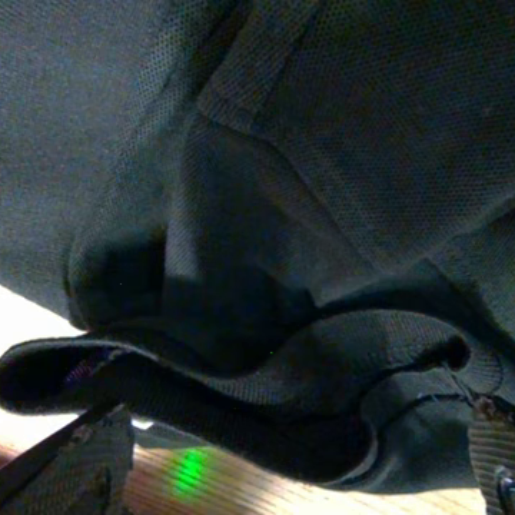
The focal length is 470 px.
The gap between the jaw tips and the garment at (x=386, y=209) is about 4.9 cm.
